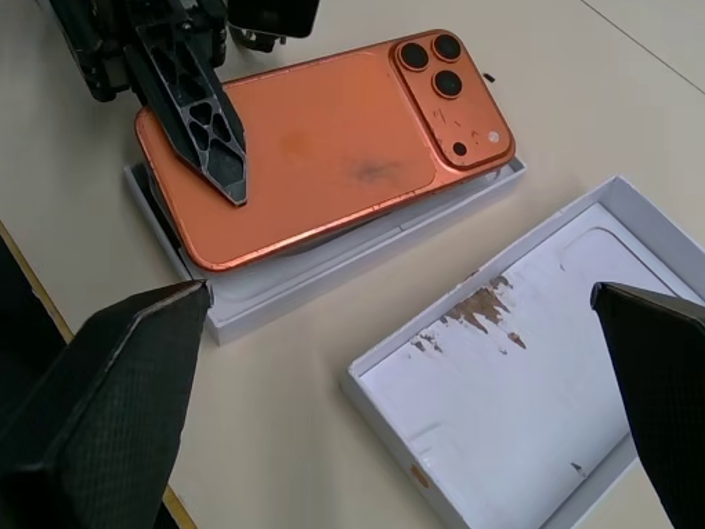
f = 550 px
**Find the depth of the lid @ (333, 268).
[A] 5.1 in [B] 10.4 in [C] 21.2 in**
[B]

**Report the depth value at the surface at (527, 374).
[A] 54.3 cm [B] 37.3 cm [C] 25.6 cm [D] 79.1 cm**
[C]

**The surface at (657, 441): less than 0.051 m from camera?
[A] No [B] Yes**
[A]

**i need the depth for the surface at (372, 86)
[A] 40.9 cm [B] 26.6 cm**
[B]

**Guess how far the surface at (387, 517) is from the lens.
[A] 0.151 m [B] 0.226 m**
[B]

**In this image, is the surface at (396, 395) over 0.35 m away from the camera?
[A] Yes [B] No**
[B]

